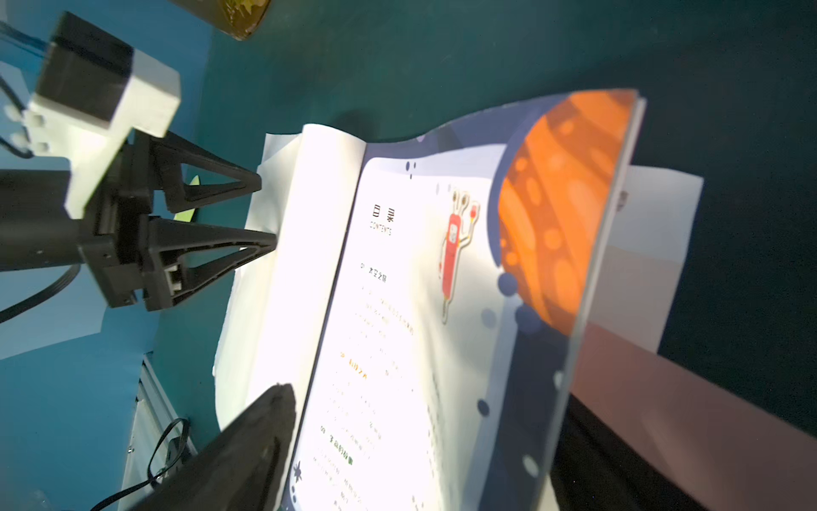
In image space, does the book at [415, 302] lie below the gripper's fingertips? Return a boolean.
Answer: false
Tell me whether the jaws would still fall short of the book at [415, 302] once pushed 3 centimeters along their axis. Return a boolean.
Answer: true
